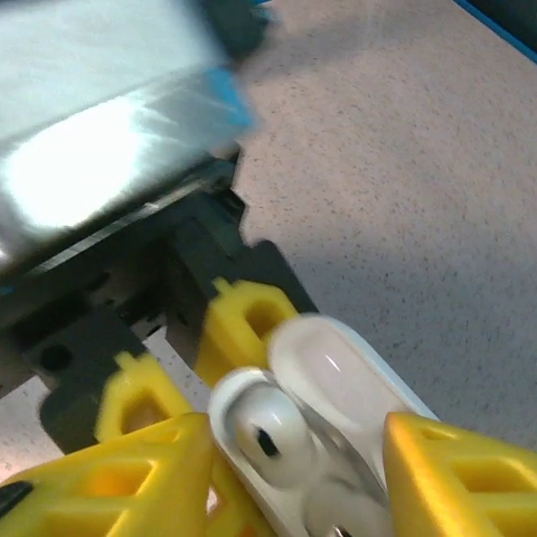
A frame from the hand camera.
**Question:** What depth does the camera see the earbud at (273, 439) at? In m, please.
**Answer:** Depth: 0.09 m.

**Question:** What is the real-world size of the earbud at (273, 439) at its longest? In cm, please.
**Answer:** 2 cm.

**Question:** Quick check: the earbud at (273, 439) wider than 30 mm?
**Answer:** no

